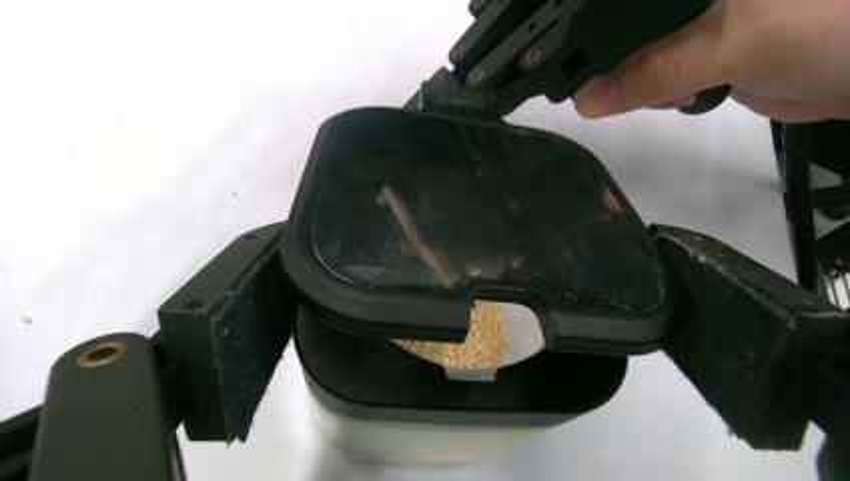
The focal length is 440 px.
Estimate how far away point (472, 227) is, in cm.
8.2
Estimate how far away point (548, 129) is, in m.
0.264
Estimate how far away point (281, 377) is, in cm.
16.0
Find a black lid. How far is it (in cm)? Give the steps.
Location: (456, 211)
Edges: (291, 215), (653, 242)
Span in the image = sqrt((653 - 291)**2 + (242 - 215)**2) = 363 px
Real span ~ 7.1 cm
Distance from the camera = focal length * real span / span in the image = 440 * 7.1 / 363 = 8.6 cm
